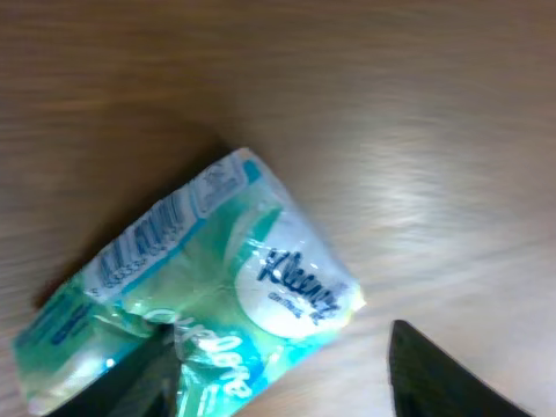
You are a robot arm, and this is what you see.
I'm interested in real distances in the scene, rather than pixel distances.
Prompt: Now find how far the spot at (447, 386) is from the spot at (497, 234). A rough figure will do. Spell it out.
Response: Twelve centimetres.

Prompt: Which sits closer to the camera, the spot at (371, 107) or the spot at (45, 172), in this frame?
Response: The spot at (45, 172).

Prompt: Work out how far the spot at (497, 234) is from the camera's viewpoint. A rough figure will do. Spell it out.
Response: Sixteen centimetres.

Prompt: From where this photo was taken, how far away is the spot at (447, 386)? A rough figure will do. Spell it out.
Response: Six centimetres.

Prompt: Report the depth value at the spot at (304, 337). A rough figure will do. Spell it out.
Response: Nine centimetres.

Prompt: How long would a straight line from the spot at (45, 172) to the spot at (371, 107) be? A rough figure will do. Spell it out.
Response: Nine centimetres.

